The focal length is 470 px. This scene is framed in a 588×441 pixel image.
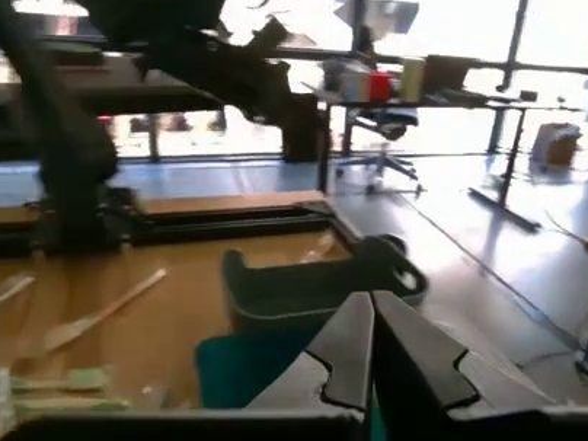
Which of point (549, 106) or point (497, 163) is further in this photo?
point (497, 163)

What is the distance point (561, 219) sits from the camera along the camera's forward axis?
3.20 metres

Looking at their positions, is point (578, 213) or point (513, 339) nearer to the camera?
point (513, 339)

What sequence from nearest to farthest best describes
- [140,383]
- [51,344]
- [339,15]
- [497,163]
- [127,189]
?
[140,383], [51,344], [127,189], [339,15], [497,163]

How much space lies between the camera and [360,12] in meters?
3.59

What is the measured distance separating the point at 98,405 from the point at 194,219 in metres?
0.39

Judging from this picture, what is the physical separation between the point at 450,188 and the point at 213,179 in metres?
1.88

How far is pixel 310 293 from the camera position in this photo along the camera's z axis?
57.2 cm

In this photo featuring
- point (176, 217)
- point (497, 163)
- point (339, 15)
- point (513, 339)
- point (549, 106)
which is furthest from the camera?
point (497, 163)

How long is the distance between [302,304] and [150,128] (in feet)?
11.46

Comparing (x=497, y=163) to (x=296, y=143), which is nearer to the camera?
(x=296, y=143)

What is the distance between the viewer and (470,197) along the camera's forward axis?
361.9 centimetres

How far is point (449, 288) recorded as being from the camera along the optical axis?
2.31m

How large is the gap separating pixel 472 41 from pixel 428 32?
1.481ft

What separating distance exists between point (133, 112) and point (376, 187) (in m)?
2.77

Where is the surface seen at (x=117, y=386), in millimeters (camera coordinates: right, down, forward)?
(-160, 151, 440)

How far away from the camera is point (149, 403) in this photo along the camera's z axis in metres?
0.41

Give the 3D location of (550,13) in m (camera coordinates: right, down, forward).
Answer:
(2.329, -1.876, 4.100)

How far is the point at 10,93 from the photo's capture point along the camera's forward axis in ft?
3.66

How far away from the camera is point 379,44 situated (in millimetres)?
3743

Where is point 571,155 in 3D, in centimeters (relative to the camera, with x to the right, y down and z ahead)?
(266.1, -63.0, 432.1)

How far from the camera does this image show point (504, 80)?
13.874ft

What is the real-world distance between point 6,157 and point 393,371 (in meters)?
1.03
